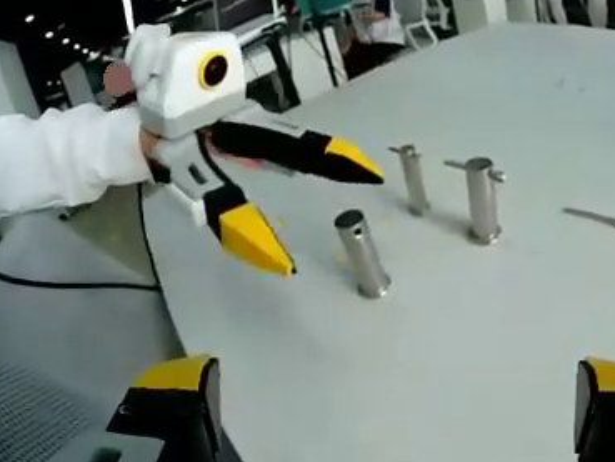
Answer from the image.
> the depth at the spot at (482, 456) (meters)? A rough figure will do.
0.13 m
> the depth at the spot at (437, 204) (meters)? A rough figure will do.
0.30 m
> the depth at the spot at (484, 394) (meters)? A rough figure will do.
0.16 m
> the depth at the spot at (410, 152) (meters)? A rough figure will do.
0.26 m
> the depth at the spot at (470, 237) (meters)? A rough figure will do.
0.25 m
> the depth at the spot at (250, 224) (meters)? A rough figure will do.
0.18 m
